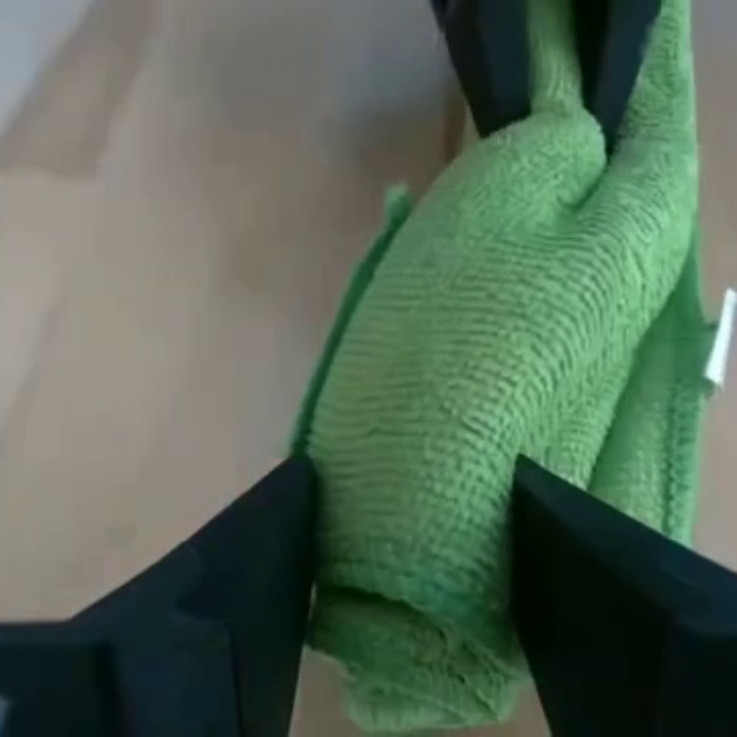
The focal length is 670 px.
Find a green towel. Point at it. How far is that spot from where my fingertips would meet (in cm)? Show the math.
Where the fingertips would meet: at (403, 484), depth ≈ 10.9 cm
Green towel: at (523, 336), depth ≈ 9.5 cm
Forward = object depth − fingertip depth = 9.5 − 10.9 = -1.4 cm
Right of the fingertips ≈ 1.6 cm
Down from the fingertips ≈ -2.3 cm
Total distance = √(forward² + right² + down²) = √((-1.4)² + 1.6² + (-2.3)²) = 3.1 cm
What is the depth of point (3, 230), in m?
0.155
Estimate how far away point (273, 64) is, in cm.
17.3
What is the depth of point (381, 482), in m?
0.090
